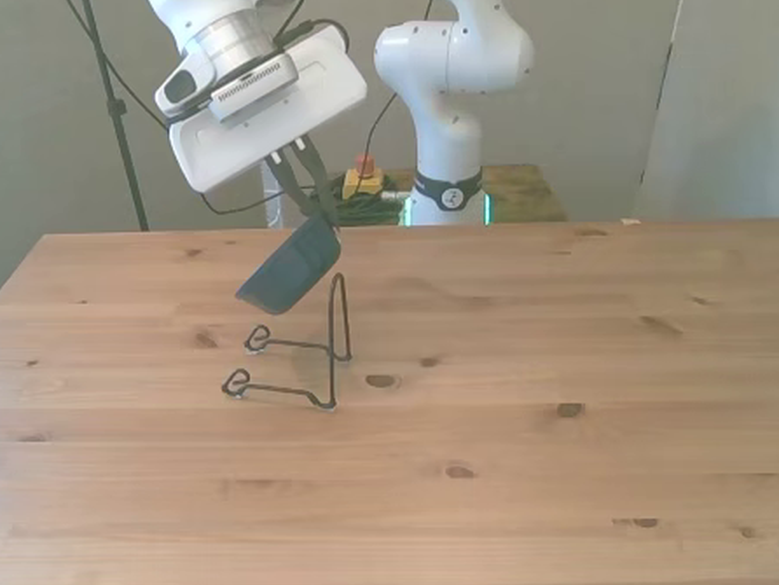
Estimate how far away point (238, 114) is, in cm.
66.8
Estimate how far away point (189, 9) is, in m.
0.634
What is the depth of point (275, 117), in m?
0.667
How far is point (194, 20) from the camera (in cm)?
63.3
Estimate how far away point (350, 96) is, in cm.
66.9
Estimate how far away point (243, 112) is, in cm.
66.8
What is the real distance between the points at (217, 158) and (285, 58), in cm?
11.7
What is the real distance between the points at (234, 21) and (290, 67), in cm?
6.6
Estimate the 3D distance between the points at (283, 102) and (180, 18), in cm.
12.1
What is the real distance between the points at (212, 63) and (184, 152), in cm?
8.9
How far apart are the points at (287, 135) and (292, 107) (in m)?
0.027
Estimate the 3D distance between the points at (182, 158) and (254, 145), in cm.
7.0
